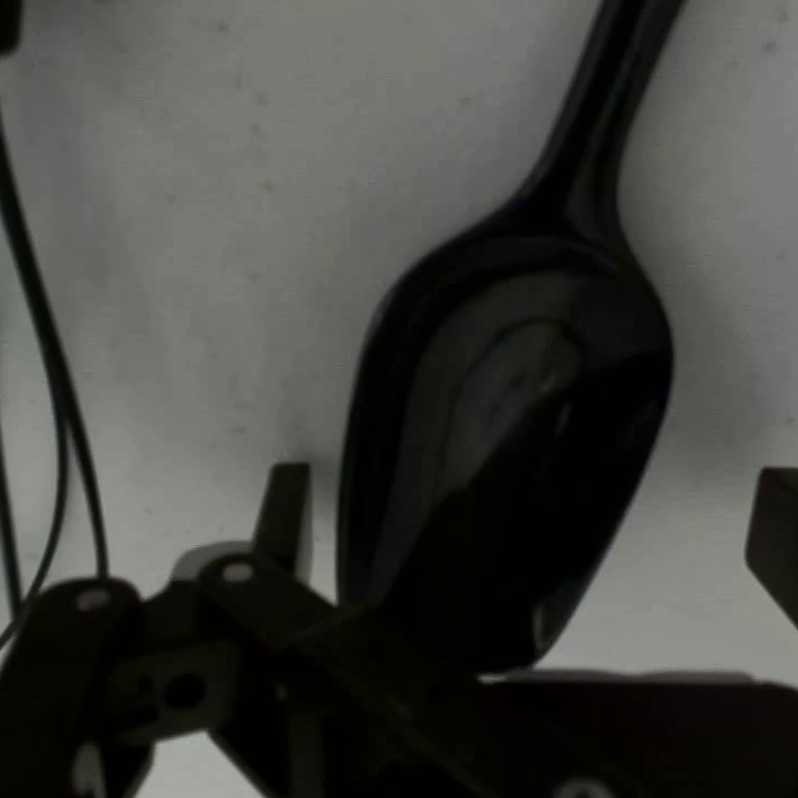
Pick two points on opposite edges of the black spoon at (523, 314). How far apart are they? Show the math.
Real span ≈ 4.5 cm
Edges: (411, 271), (671, 371)
Span in pixels = sqrt((671 - 411)^2 + (371 - 271)^2) = 279 px
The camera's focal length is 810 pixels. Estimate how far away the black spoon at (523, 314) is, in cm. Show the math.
Depth = focal length * real span / span in pixels = 810 * 4.5 / 279 = 13.1 cm
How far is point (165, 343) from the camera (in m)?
0.143
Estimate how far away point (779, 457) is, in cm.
16.5
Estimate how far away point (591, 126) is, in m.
0.118
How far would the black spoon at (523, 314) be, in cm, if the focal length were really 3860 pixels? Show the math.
Depth = focal length * real span / span in pixels = 3860 * 4.5 / 279 = 62.3 cm
